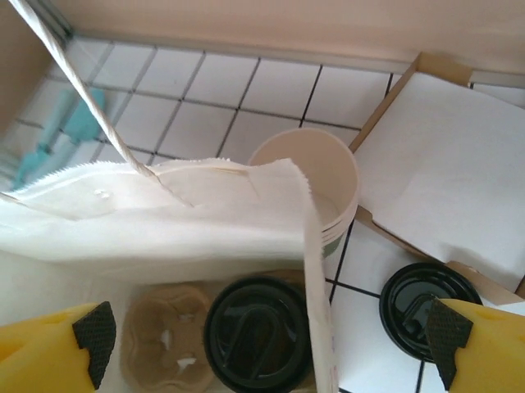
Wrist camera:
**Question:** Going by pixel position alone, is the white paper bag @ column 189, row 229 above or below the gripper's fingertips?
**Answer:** Above.

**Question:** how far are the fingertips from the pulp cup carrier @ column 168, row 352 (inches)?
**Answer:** Approximately 12.3 inches.

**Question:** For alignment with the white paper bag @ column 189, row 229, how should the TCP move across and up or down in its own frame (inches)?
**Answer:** Left: 1.9 inches; down: 1.4 inches.

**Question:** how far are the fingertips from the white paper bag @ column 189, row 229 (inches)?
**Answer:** Approximately 4.9 inches.

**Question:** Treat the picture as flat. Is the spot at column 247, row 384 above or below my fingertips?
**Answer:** Below.

